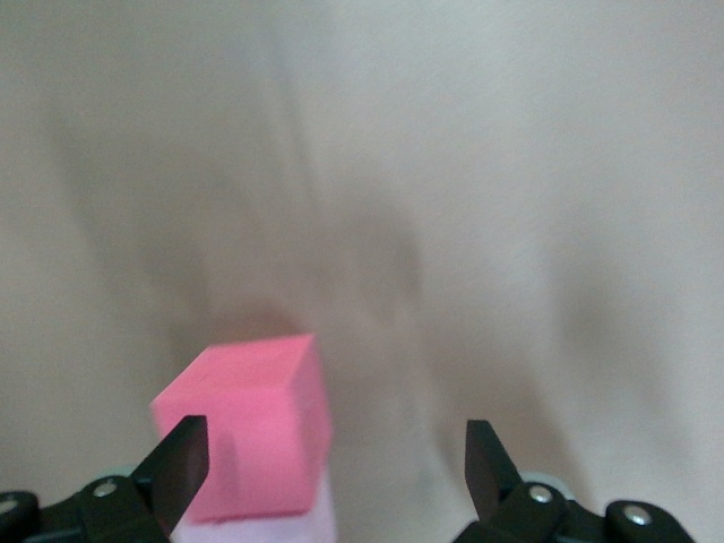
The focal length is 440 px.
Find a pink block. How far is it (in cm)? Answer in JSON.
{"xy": [257, 390], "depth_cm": 17.0}
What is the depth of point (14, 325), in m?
0.239
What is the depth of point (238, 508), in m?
0.178
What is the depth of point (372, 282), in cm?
22.6
